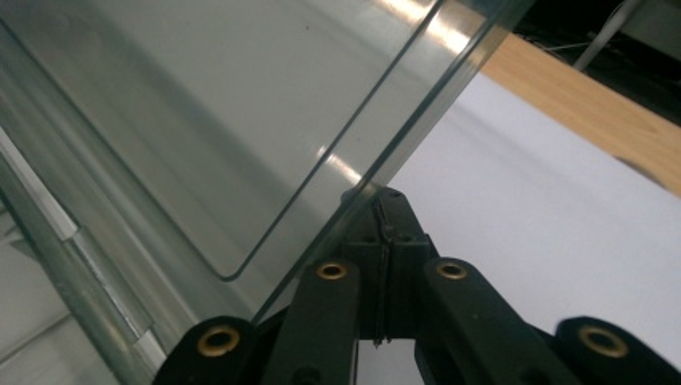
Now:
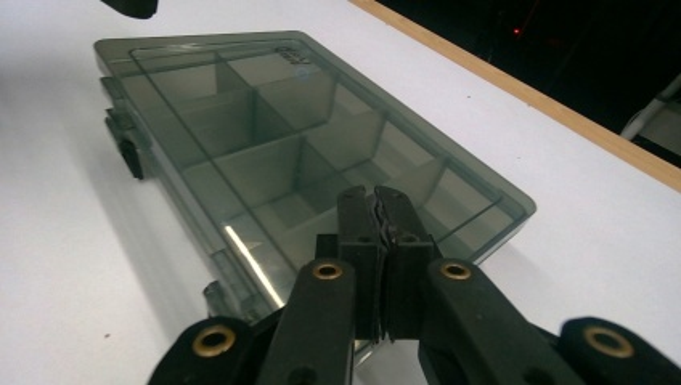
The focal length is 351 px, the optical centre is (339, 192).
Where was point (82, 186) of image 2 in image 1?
out of view
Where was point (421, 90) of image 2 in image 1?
[224, 25]
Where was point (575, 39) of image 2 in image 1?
out of view
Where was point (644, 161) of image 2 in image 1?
[590, 101]
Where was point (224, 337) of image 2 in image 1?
on the gripper
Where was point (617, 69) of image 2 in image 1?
out of view
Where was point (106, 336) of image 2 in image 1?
out of view
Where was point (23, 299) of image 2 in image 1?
out of view
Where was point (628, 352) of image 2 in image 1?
on the gripper
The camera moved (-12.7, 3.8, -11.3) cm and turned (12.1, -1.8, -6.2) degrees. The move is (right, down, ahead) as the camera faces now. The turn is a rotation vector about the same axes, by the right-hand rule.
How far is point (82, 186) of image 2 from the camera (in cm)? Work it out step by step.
Same point in image 1: out of view, so can't triangulate
Estimated depth ≈ 18.2 cm
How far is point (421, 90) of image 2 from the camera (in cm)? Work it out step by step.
Same point in image 1: (224, 25)
Lens distortion: small
Without the rotation = (224, 25) rotated by (-12.1, 1.8, 6.2) degrees = (257, 100)
Parallax in x = 257 - 421 = -164 px
Pixels from centre = 257 - 339 = -82 px
Depth = (focal length · move right - pixels from centre · move ahead) / parallax = (351 · (-12.7) - (-82) · (-11.3)) / (-164) = (-4457.7 - 926.6) / (-164) = -5384.3 / (-164) = 32.8 cm
